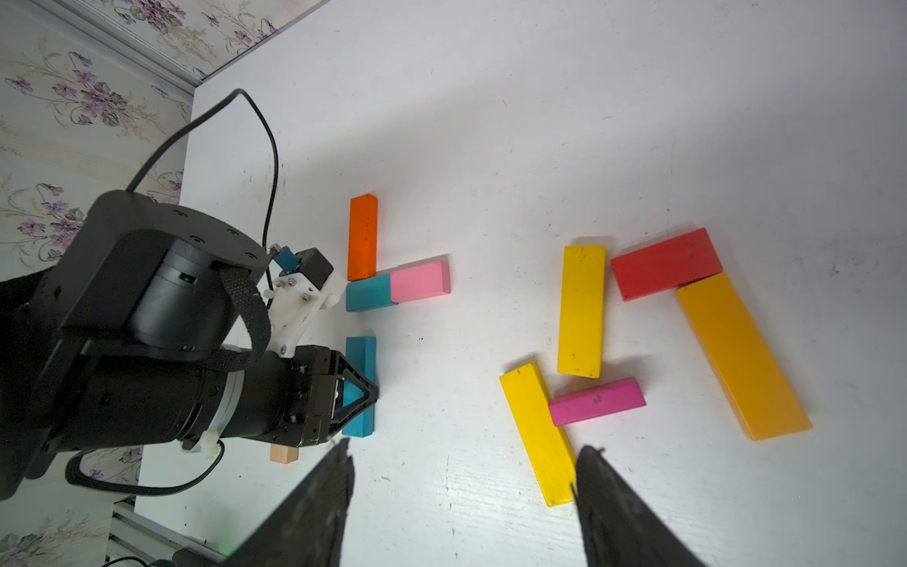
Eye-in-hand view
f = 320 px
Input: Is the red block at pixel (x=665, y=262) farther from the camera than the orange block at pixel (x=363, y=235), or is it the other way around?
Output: The orange block
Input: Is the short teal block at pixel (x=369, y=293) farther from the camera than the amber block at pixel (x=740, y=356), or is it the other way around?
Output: The short teal block
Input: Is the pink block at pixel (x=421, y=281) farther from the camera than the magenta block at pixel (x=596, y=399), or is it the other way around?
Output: The pink block
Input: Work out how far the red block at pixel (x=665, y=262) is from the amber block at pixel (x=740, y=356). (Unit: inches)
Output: Around 2.6 in
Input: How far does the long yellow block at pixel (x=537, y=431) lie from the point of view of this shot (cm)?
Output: Around 23.6 cm
